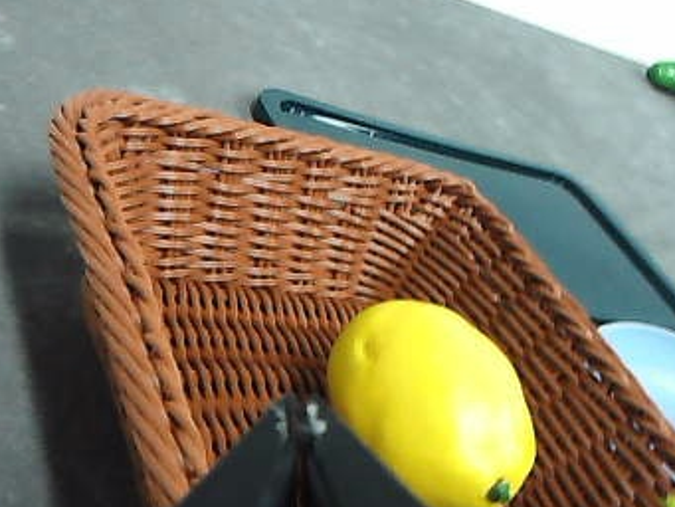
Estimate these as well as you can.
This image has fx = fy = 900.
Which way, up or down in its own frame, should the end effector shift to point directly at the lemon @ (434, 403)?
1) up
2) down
2
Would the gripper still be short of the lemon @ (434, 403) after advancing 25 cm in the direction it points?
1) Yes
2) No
2
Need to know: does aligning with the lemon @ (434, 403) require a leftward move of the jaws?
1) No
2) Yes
1
